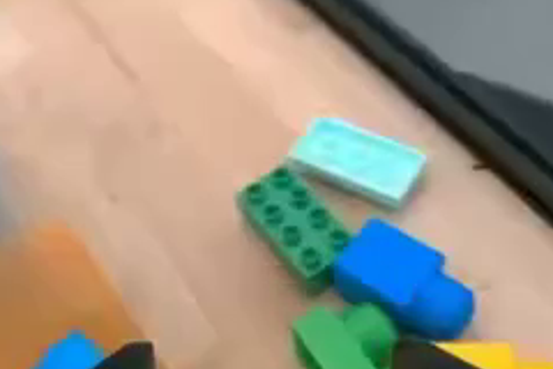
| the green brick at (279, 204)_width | 3.1 cm |
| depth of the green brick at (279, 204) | 36.9 cm |
